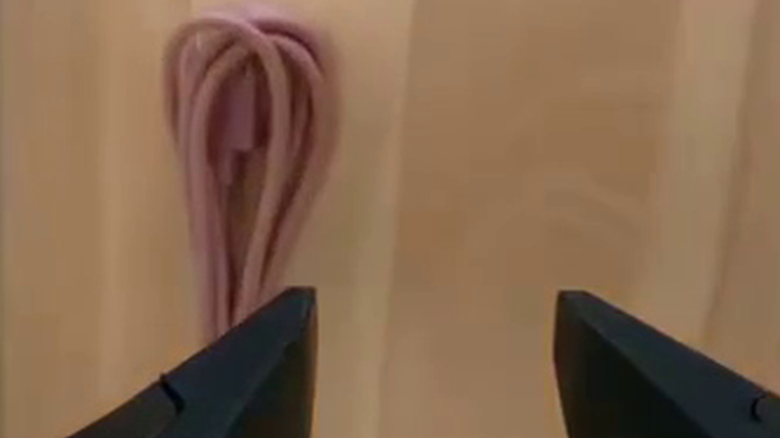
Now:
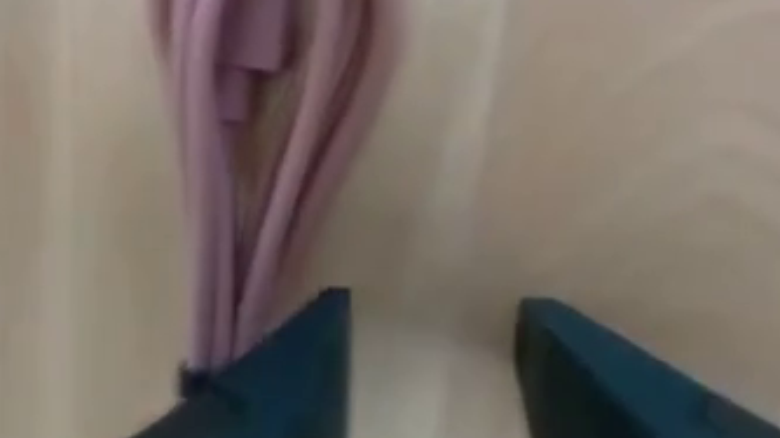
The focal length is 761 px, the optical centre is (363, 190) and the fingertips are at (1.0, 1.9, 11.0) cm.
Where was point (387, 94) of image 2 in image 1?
[331, 162]
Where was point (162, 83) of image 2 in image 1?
[176, 160]
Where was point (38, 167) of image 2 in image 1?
[97, 207]
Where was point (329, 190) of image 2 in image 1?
[293, 231]
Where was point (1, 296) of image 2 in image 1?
[72, 297]
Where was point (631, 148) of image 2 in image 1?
[499, 187]
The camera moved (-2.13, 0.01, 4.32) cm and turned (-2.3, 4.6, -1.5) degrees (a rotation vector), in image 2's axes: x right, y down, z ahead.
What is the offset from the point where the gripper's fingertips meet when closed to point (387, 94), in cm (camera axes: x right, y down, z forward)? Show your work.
Match in image 1: (331, 162)
Lens distortion: small
Corrected for the turn = (331, 162) rotated by (2.3, -4.6, 1.5) degrees = (270, 129)
Shift in x = 270 − 387 = -117 px
Pixels from centre = 270 − 363 = -93 px
Depth = (focal length × move right − pixels from centre × move ahead) ÷ shift = (761 × (-2.13) − (-93) × 4.32) ÷ (-117) = (-1620.93 − (-401.76)) ÷ (-117) = -1219.17 ÷ (-117) = 10.4 cm
Right of the camera = (x − centre x) × depth ÷ focal length = (387 − 363) × 10.4 ÷ 761 = 0.3 cm
Down from the camera = (y − centre y) × depth ÷ focal length = (94 − 190) × 10.4 ÷ 761 = -1.3 cm
Offset = (right, down, depth) − fingertips = (0.3, -1.3, 10.4) − (1.0, 1.9, 11.0) = (-0.7, -3.2, -0.6) cm
Between the fingers? no
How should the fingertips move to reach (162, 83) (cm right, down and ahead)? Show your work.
Match in image 1: (176, 160)
Lens distortion: small
Corrected for the turn = (176, 160) rotated by (2.3, -4.6, 1.5) degrees = (110, 122)
Shift in x = 110 − 162 = -52 px
Pixels from centre = 110 − 363 = -253 px
Depth = (focal length × move right − pixels from centre × move ahead) ÷ shift = (761 × (-2.13) − (-253) × 4.32) ÷ (-52) = (-1620.93 − (-1092.96)) ÷ (-52) = -527.97 ÷ (-52) = 10.2 cm
Right of the camera = (x − centre x) × depth ÷ focal length = (162 − 363) × 10.2 ÷ 761 = -2.7 cm
Down from the camera = (y − centre y) × depth ÷ focal length = (83 − 190) × 10.2 ÷ 761 = -1.4 cm
Offset = (right, down, depth) − fingertips = (-2.7, -1.4, 10.2) − (1.0, 1.9, 11.0) = (-3.7, -3.3, -0.8) cm
Between the fingers? no
